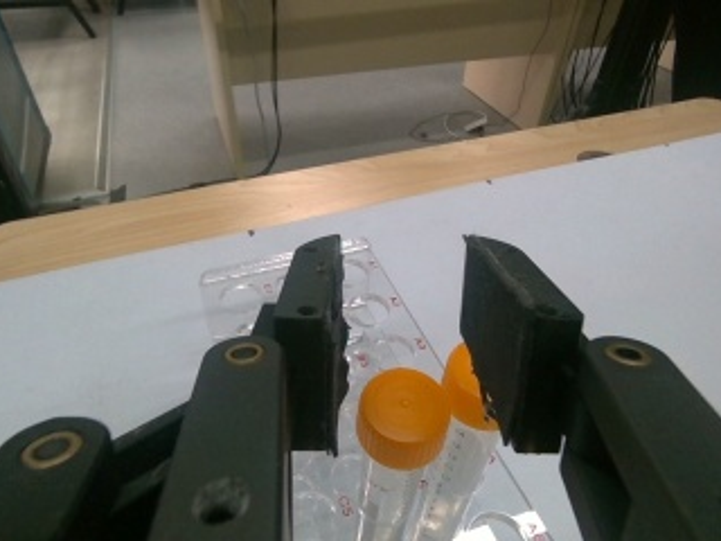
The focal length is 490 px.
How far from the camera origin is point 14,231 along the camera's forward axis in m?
0.38

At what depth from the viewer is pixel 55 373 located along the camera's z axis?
0.843ft

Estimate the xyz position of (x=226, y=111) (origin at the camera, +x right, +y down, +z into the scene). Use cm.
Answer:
(-42.1, -49.9, 152.6)

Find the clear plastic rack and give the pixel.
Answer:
(372,296)

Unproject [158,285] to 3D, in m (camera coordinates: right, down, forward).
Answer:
(-0.128, 0.009, 0.309)

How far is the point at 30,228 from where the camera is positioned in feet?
1.24

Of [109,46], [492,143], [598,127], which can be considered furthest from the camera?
[109,46]

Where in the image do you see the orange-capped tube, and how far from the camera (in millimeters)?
[395, 449], 105 millimeters

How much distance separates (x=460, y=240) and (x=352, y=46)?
4.166 feet

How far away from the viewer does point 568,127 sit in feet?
1.74

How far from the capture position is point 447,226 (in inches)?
14.24

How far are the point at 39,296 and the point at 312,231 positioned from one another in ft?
0.59

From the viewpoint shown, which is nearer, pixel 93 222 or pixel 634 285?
pixel 634 285

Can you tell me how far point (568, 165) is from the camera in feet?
1.42

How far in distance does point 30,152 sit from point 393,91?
1.45 meters

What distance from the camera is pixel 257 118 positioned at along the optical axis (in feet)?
5.75

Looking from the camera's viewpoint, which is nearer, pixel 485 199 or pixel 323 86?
pixel 485 199

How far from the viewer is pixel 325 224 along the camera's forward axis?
14.21 inches

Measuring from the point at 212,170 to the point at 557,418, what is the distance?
1737mm
